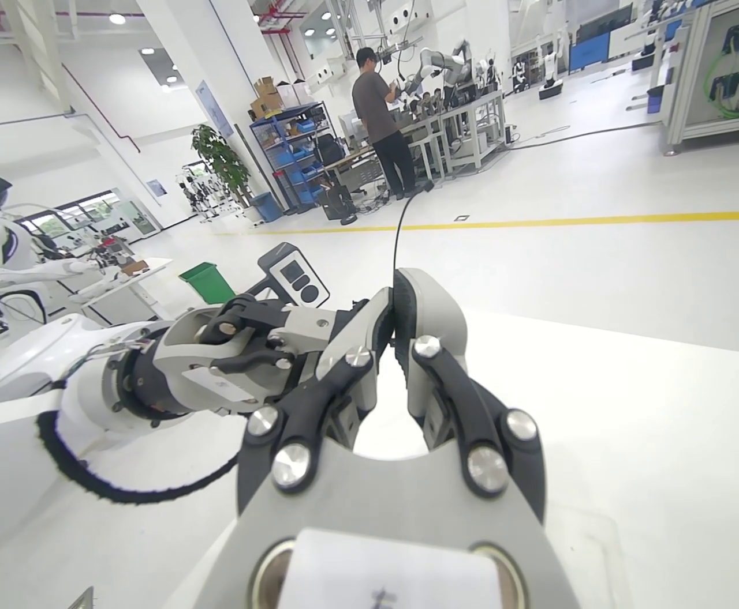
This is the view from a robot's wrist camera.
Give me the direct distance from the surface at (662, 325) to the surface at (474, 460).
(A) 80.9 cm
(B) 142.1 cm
B
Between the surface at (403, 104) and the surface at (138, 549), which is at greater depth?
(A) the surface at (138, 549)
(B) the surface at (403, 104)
B
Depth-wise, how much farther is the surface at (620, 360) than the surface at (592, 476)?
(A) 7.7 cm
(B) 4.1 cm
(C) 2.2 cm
A
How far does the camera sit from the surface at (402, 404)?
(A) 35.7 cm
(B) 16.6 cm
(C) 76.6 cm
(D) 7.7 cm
A
